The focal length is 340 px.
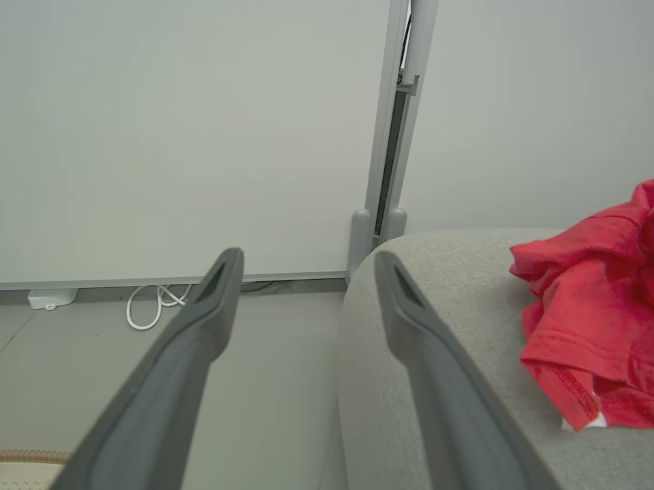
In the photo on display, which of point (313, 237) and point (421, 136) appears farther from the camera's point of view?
point (313, 237)

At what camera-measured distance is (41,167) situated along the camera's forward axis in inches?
22.23

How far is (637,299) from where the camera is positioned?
22.6 cm

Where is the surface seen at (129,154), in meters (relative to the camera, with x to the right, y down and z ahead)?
(-0.358, -0.164, 0.580)

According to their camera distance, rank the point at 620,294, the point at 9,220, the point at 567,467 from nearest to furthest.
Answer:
the point at 567,467 → the point at 620,294 → the point at 9,220

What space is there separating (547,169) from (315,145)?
50.1cm

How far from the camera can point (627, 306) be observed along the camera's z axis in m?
0.219

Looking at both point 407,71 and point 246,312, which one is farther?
point 246,312

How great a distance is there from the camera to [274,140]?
1.986 ft

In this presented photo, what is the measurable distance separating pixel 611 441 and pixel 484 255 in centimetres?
20.2

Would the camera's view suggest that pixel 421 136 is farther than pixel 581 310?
Yes

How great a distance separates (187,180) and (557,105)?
723 mm

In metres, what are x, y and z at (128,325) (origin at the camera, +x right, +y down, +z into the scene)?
(-0.436, 0.177, 0.705)

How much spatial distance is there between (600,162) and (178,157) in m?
0.875

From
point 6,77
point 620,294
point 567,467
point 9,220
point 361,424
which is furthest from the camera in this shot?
point 9,220

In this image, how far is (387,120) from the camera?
2.032 feet

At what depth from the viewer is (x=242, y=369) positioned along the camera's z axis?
0.636 metres

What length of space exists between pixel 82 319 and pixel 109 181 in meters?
0.338

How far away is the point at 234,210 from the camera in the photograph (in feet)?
2.190

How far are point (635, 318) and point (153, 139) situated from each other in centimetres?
66.3

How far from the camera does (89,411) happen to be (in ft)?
1.760

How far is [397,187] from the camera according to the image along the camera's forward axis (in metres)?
0.696

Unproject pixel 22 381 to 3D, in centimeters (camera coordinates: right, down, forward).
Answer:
(-56.4, 25.4, 56.9)
